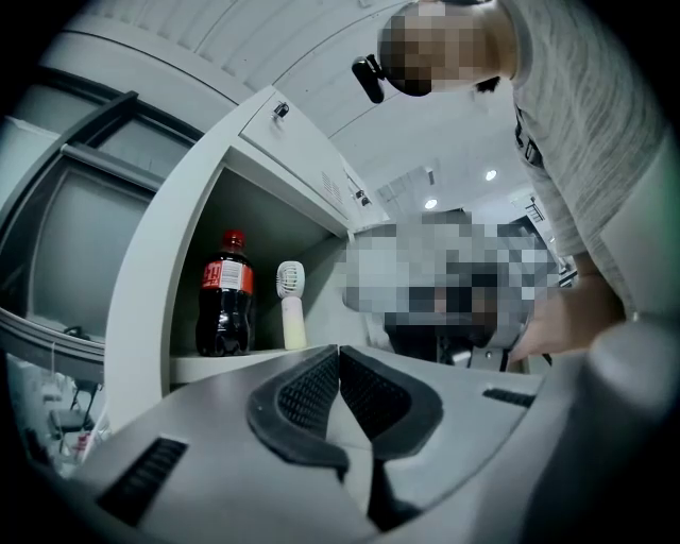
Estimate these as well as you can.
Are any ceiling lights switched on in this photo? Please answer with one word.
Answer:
Yes
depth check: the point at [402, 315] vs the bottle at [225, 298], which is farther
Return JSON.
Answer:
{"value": "bottle at [225, 298]"}
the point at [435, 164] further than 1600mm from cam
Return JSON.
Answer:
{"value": true}
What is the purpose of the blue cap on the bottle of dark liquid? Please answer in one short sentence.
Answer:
The cap on the bottle is red, not blue, and it serves to close the bottle.
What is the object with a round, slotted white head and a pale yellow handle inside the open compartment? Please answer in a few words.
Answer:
A handheld fan
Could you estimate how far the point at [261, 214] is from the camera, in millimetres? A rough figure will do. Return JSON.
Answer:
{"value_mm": 266}
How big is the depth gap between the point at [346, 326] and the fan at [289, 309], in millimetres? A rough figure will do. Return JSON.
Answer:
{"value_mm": 83}
